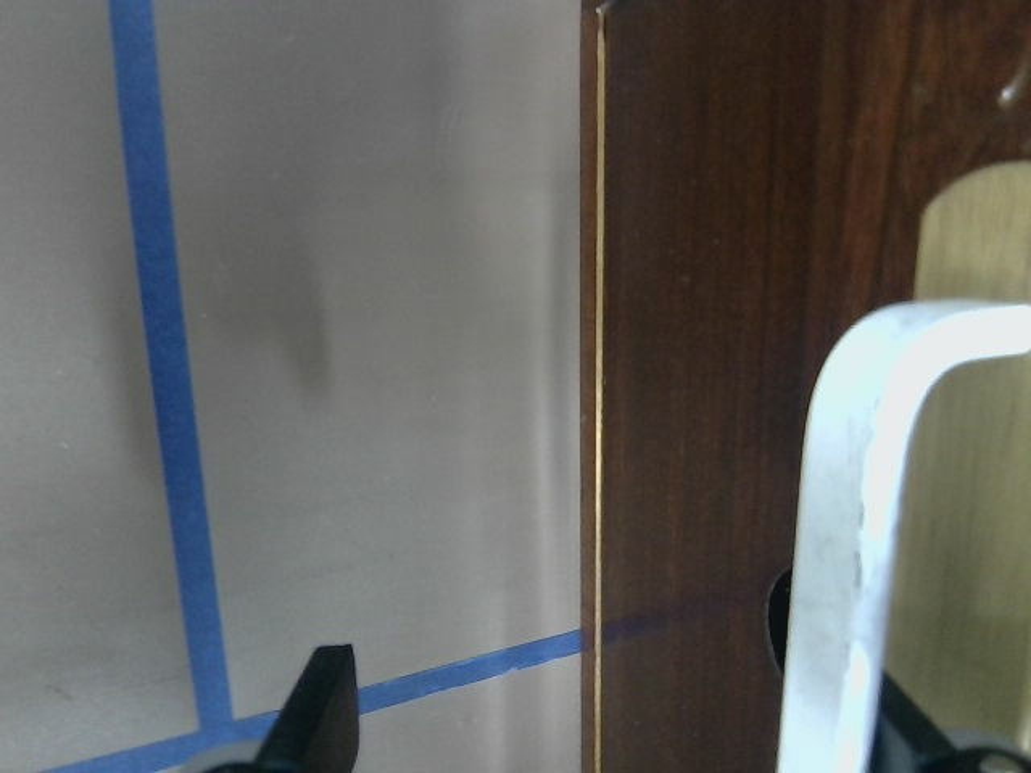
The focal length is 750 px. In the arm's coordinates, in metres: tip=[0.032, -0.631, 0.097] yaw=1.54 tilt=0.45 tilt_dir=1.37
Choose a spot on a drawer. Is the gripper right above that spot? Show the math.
Drawer: pixel (709, 403)
Spot straight below the gripper: (428, 513)
Error right in the image ≈ 0.058 m
Error up in the image ≈ 0.044 m
Image right, in the arm's axes = (cos(yaw), sin(yaw)) = (cos(1.54), sin(1.54)) = (0.031, 1.000)
Image up, in the arm's axes = (-sin(yaw), cos(yaw)) = (-1.000, 0.031)
Move = error right · image right + error up · image up = 0.058 · (0.031, 1.000) + 0.044 · (-1.000, 0.031) = (-0.042, 0.059) m
Target = tip + move = (0.032, -0.631) + (-0.042, 0.059) = (-0.010, -0.572) m
Length of the move = √((-0.042)² + 0.059²) = 0.072 m
Lined up (within 0.02 m)? 0.072 ≥ 0.02, so no
